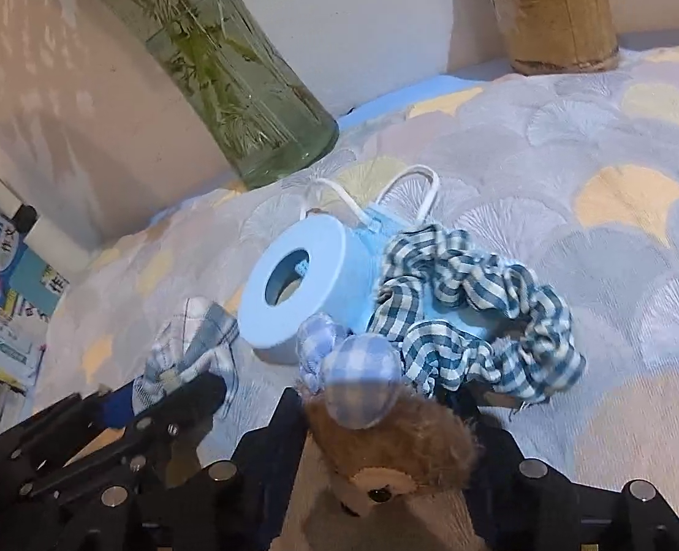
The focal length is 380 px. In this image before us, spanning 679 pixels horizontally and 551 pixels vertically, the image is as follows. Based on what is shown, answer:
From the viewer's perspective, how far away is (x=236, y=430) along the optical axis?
0.515 ft

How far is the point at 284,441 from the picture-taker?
8.9cm

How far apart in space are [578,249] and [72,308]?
455 mm

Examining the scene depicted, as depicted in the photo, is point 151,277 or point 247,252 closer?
point 247,252

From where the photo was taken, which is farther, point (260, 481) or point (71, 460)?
point (71, 460)

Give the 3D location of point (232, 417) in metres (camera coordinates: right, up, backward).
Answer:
(-0.051, -0.065, -0.163)

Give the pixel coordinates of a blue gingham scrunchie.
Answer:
(478, 314)

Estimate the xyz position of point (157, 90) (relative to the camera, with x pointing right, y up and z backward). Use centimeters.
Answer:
(-18.1, 18.3, -31.0)

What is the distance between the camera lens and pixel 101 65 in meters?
0.279

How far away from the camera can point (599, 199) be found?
0.136 metres

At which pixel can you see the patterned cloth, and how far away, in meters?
(644, 235), 0.115 meters

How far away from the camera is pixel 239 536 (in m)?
0.061

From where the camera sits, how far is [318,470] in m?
0.127

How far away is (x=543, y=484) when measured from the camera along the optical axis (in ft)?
0.209

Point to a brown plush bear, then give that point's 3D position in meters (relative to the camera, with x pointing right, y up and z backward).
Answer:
(393, 449), at (0.013, -0.043, -0.085)

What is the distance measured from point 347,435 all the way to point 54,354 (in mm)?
395

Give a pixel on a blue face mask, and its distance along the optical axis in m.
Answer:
(374, 235), 0.163 m

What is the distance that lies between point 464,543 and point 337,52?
1.123 feet

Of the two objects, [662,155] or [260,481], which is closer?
[260,481]

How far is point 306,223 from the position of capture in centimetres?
17.9

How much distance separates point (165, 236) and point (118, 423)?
217 millimetres
